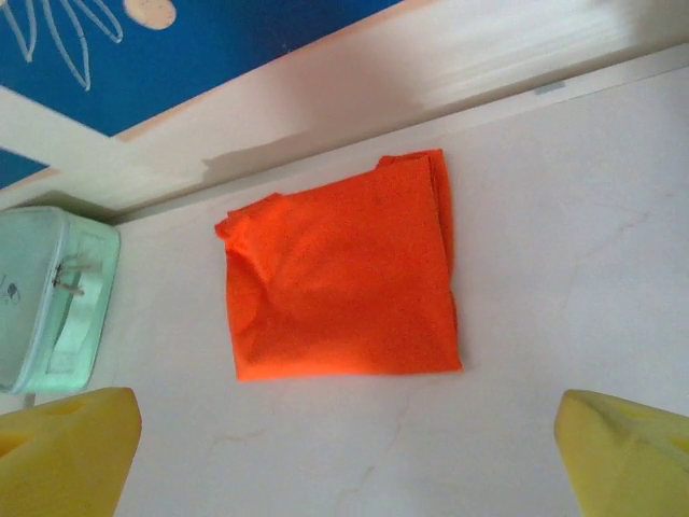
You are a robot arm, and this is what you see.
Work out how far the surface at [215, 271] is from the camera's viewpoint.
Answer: 521 mm
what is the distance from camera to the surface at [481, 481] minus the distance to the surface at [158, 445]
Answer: -183 mm
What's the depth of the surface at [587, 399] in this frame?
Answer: 85 mm
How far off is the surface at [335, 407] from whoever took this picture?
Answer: 400 mm
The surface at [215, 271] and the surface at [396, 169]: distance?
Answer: 267 mm
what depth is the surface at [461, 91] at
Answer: 395 mm
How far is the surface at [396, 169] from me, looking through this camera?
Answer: 380 mm
